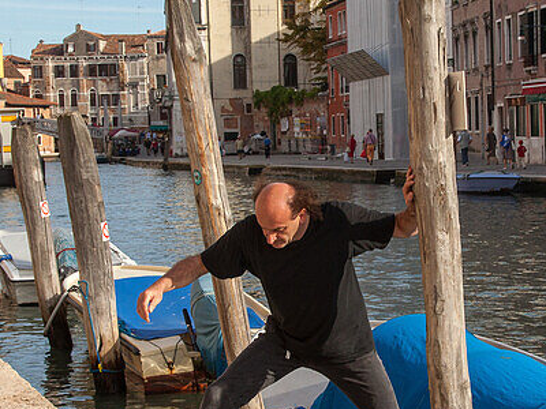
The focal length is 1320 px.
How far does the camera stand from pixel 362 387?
5.28 meters

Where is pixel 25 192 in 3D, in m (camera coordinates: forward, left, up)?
(13.12, 2.40, 0.11)

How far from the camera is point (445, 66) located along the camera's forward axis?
4.65 m

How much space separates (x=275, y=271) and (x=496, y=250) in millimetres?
14984

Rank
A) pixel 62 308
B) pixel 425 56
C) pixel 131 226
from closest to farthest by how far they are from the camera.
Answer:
pixel 425 56 < pixel 62 308 < pixel 131 226

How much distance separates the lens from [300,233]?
5.24m

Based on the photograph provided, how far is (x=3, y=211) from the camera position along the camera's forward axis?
114ft

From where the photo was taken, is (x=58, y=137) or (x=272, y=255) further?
(x=58, y=137)

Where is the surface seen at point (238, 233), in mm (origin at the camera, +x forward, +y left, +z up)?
(5372, 139, -119)

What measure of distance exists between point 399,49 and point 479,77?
577cm

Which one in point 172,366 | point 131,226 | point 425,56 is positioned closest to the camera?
point 425,56

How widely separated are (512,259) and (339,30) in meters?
49.8

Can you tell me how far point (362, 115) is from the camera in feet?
195

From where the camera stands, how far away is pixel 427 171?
455 cm

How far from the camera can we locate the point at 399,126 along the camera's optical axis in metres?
53.3

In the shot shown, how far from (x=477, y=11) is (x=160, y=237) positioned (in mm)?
26346

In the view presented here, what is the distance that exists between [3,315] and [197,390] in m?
5.42

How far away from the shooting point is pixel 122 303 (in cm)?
1176

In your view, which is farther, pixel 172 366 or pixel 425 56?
pixel 172 366

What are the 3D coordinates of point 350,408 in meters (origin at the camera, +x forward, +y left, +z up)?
(6.75, -0.40, -1.05)

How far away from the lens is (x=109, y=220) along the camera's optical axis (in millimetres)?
30498

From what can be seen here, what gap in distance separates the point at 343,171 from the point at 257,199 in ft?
130

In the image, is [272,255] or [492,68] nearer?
[272,255]
